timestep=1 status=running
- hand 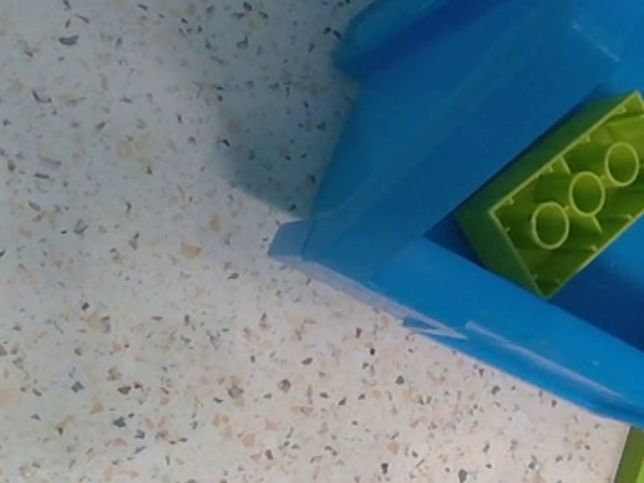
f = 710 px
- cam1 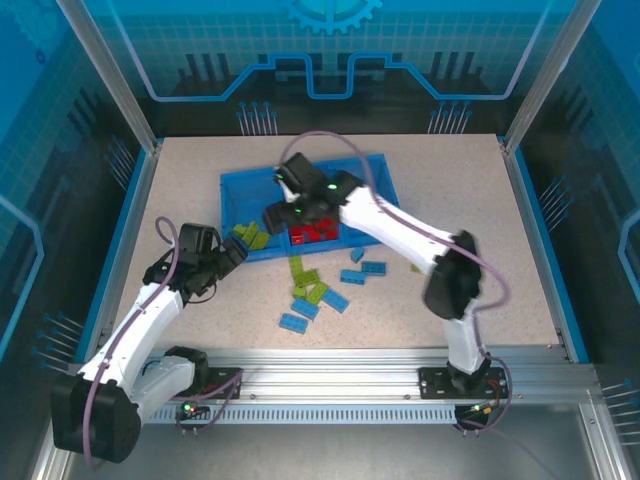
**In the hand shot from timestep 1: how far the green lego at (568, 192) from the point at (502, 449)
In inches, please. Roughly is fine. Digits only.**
3

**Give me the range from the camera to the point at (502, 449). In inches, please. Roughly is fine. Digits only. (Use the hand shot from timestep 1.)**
9

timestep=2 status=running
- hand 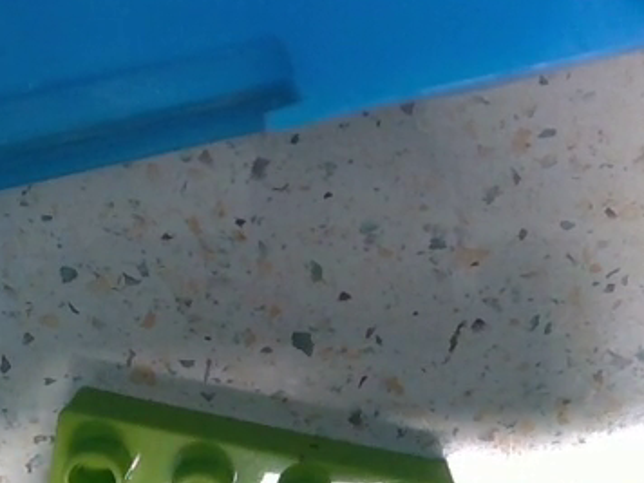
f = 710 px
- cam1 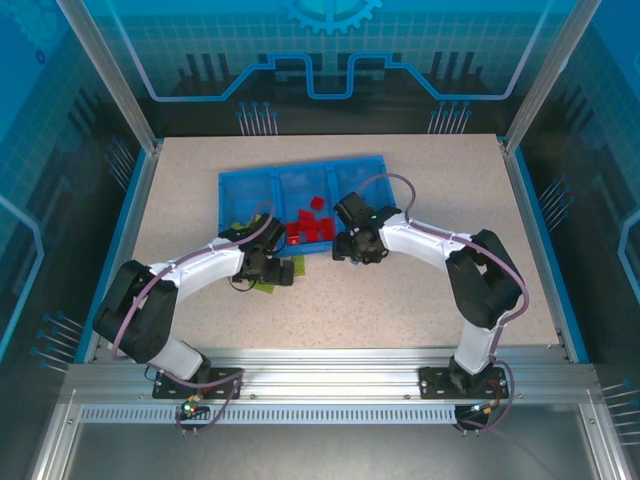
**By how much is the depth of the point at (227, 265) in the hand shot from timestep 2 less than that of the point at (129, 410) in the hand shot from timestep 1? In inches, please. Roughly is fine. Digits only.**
3

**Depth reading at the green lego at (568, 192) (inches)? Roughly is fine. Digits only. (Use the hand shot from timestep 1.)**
8

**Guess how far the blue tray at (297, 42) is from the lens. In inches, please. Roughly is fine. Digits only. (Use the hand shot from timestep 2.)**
2

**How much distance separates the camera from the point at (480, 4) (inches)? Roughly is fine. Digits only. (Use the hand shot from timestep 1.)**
6

